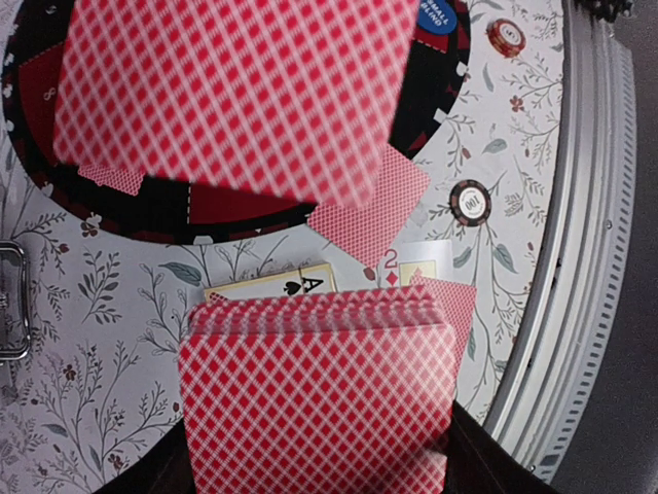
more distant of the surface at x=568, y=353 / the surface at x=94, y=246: the surface at x=568, y=353
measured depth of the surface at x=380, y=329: 7.2 centimetres
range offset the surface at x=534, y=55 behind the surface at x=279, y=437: 22.3 centimetres
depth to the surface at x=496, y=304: 27.7 centimetres
